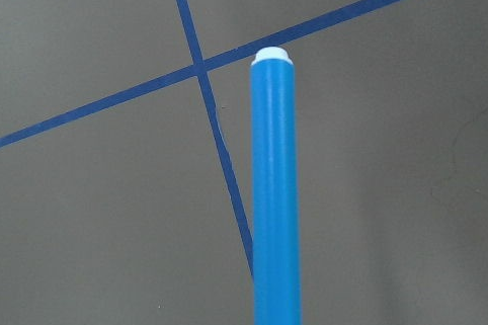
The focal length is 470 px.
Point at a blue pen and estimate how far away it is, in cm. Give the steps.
Location: (276, 283)
Edge pixels: (254, 214), (297, 213)
Size in the image = √((297 − 254)² + (214 − 213)²) = 43 px
True size ≈ 1.3 cm
Depth = focal length × true size ÷ size in the image = 470 × 1.3 ÷ 43 = 14.2 cm
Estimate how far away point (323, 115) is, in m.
0.36
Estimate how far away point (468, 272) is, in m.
0.33
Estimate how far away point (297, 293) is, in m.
0.14
